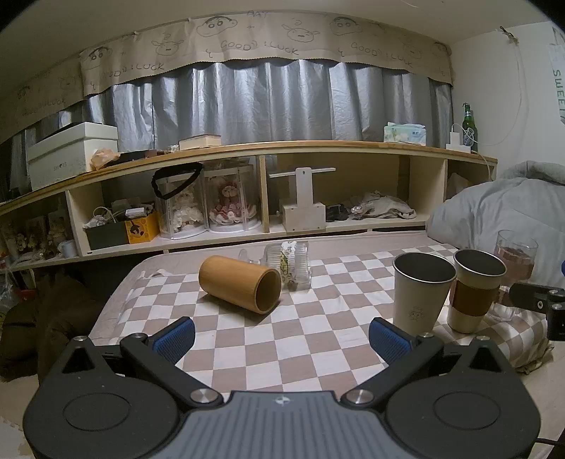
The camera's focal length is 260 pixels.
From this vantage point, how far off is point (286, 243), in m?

0.454 meters

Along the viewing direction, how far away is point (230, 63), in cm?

85.3 centimeters

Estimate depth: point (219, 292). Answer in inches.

15.7 inches

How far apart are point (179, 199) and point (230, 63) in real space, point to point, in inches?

24.2 inches

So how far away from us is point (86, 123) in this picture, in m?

0.593 meters

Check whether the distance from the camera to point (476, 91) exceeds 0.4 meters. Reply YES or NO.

YES

